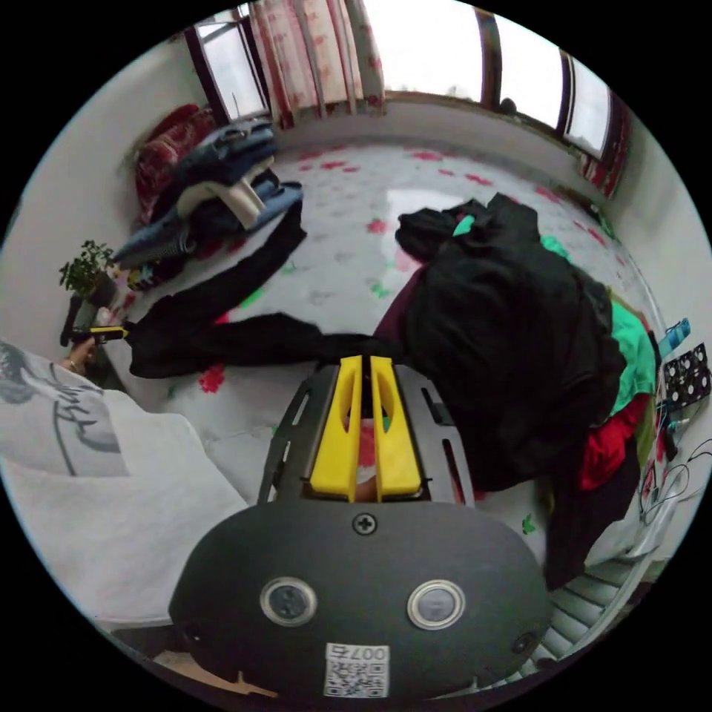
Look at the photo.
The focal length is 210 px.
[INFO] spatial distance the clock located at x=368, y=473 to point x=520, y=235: clock not found
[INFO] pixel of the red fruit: not in the image
